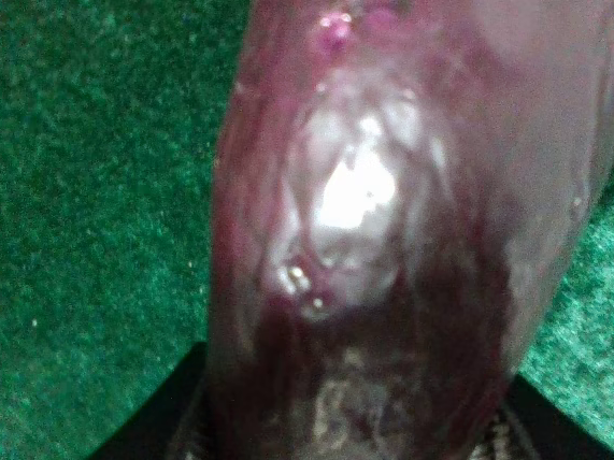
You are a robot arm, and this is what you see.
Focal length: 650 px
Point (607, 212) sits 7 inches from the camera.
Comparing how far point (44, 164) and point (116, 454) are from the camera, the farther is point (44, 164).
The distance from the camera to point (34, 15) comes out to 6 inches.
